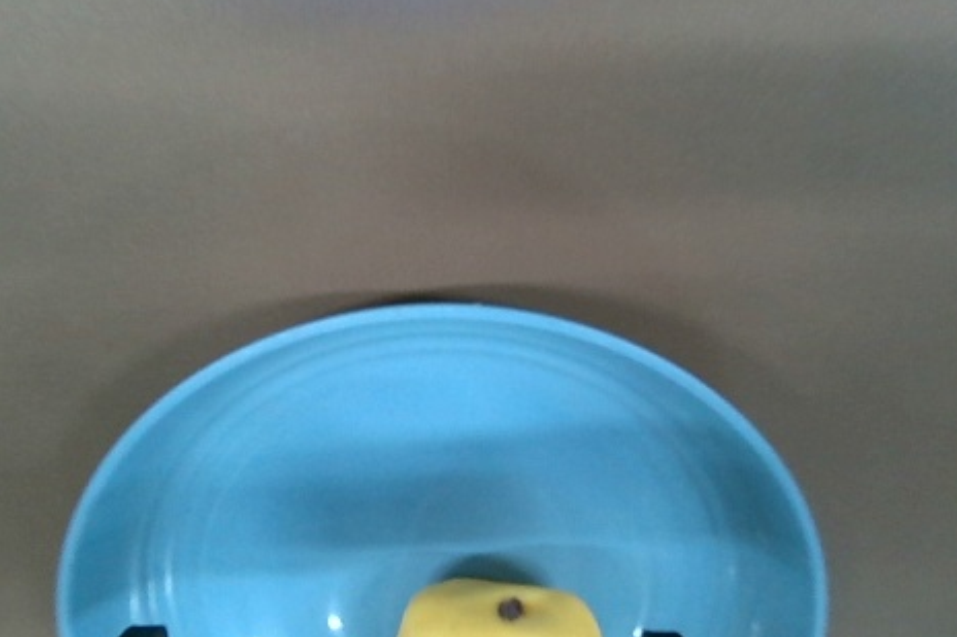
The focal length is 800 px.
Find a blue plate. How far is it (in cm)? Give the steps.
Location: (366, 456)
Endpoints: (60, 576), (823, 576)
Size in pixels = 823 - 60 = 763 px
Actual size ≈ 18.7 cm
Distance = focal length · actual size / size in pixels = 800 · 18.7 / 763 = 19.6 cm
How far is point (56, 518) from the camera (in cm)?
21.6
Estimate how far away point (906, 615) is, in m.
0.23
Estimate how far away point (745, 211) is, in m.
0.18
